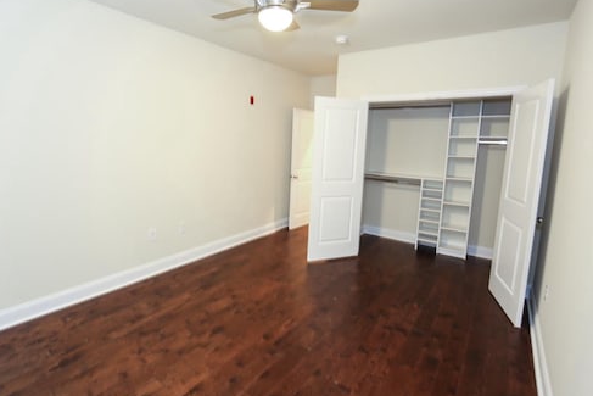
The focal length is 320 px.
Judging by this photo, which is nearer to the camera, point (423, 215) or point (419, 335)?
point (419, 335)

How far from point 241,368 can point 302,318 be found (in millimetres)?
783

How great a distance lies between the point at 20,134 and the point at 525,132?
4.19 m

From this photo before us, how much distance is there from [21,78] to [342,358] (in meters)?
3.16

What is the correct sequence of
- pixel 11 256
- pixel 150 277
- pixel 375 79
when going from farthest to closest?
pixel 375 79 > pixel 150 277 > pixel 11 256

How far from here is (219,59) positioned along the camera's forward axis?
151 inches

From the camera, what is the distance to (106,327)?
2.50 metres

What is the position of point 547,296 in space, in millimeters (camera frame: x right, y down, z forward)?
(1801, 702, 2605)

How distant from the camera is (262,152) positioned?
4.78m

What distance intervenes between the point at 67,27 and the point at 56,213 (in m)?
1.57

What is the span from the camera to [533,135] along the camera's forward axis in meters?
2.80

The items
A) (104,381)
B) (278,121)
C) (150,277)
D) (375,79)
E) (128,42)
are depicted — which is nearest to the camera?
(104,381)

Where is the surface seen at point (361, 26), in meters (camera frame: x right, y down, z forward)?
(0.62, -1.72, 3.14)

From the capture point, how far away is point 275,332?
263 centimetres

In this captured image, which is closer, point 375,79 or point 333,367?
point 333,367

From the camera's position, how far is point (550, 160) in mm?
3138

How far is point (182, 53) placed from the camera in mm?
3334

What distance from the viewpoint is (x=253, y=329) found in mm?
2627

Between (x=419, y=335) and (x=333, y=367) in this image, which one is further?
(x=419, y=335)

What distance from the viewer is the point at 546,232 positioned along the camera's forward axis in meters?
3.07

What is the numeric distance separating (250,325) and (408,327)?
4.31 ft

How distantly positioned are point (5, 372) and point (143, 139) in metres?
2.10

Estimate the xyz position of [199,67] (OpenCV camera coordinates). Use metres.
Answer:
(-1.16, -1.55, 3.57)
